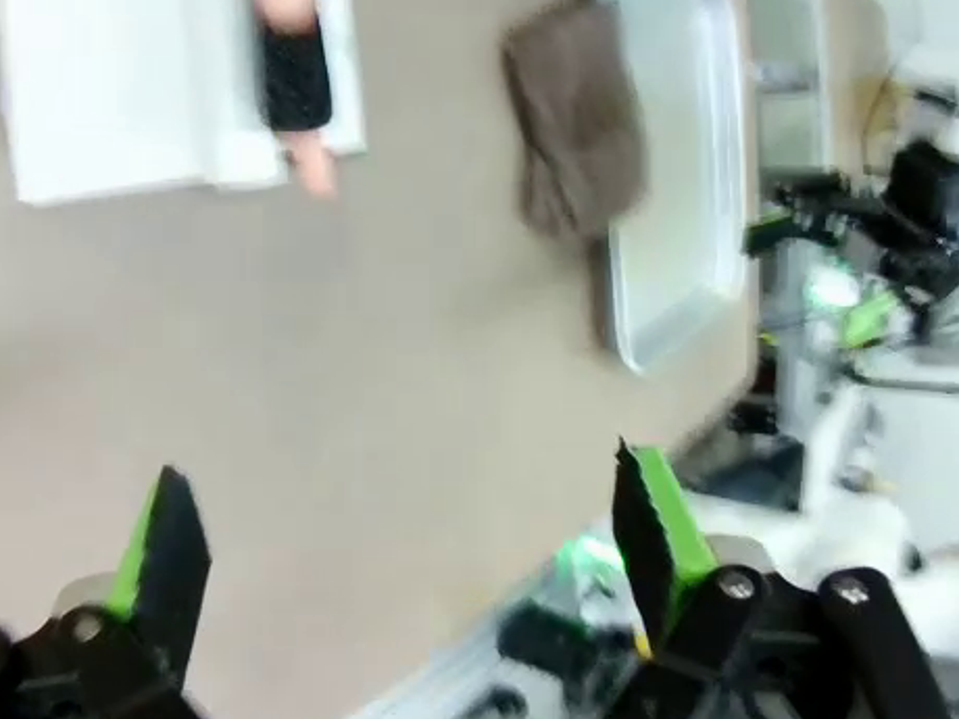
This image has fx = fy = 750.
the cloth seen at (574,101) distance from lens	52.7 cm
